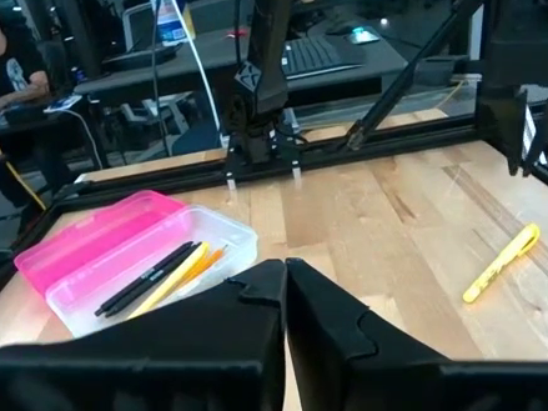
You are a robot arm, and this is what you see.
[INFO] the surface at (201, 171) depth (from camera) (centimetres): 69.8
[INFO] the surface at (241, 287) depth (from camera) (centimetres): 8.0
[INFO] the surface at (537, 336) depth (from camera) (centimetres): 33.4
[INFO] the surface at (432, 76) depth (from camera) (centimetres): 38.6
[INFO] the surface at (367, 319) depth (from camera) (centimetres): 7.2
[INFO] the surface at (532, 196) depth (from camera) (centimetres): 50.4
